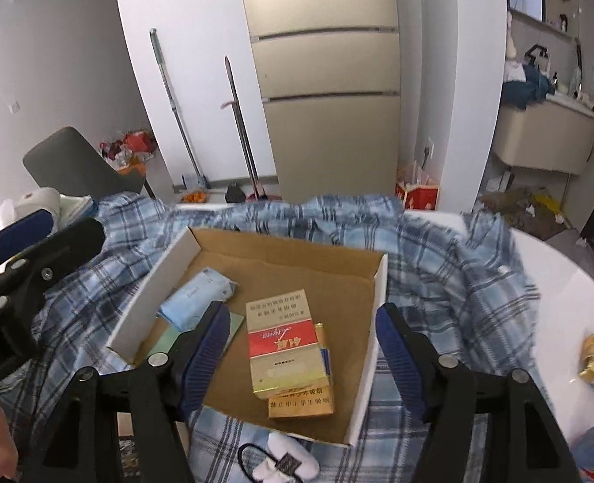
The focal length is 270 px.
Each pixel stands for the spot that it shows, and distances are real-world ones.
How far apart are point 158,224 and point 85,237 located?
12.75 inches

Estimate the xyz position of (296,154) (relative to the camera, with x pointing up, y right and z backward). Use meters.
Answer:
(0.359, -0.004, -1.077)

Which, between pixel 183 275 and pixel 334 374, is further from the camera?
pixel 183 275

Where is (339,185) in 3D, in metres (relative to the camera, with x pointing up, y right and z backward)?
(0.245, 0.185, -1.162)

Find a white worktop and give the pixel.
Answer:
(566, 294)

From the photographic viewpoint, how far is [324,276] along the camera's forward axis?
297 mm

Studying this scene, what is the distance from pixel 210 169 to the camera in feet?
5.764

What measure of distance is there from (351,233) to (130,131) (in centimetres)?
343.6

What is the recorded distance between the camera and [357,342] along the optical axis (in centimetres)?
23.9

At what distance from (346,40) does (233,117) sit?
928 millimetres

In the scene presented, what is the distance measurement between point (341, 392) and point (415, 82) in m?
1.537

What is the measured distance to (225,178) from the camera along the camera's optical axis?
1807 mm

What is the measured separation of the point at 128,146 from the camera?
2.345 metres

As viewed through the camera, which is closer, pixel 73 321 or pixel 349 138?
pixel 73 321

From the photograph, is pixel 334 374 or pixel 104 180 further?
pixel 104 180

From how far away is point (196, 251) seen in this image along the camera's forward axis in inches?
13.38

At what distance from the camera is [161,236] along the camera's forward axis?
0.378m

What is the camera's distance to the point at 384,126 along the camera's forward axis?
36.75 inches
